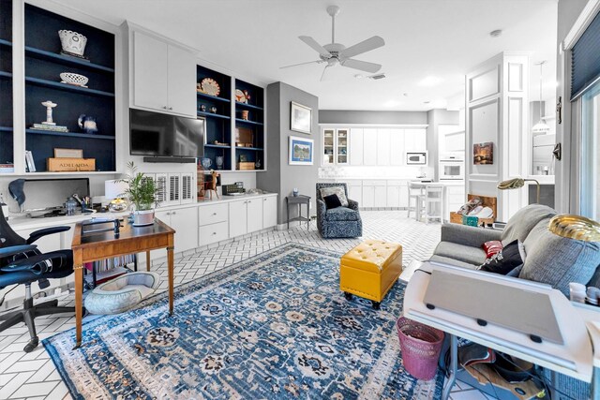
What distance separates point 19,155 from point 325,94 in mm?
5353

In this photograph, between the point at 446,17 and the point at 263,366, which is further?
the point at 446,17

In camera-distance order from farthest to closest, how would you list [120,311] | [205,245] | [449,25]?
[205,245] > [449,25] > [120,311]

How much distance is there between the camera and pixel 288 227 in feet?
18.5

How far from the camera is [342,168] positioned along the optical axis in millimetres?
8352

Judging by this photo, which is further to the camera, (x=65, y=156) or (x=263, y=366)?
(x=65, y=156)

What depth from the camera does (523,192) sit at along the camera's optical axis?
416 cm

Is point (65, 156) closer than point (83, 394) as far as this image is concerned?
No

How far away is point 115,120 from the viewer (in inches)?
131

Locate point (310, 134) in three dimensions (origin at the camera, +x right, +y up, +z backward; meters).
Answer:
(0.24, 1.49, -6.11)

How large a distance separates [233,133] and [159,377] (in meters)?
3.93

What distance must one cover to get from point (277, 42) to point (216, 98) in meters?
1.47

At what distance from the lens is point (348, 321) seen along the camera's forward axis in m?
2.18

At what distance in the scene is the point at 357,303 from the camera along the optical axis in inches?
97.6

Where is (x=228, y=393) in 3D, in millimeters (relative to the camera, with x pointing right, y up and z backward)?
(-397, -1074, -1492)

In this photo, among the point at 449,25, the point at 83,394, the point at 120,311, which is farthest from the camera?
the point at 449,25

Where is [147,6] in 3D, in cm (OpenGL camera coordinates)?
(-161, 205, -284)

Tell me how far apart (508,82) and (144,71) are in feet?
16.9

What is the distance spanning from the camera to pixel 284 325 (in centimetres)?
213

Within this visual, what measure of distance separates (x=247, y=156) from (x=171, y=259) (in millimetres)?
3508

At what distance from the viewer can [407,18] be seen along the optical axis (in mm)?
3111

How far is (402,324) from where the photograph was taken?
179cm

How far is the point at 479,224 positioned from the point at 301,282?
8.25 feet
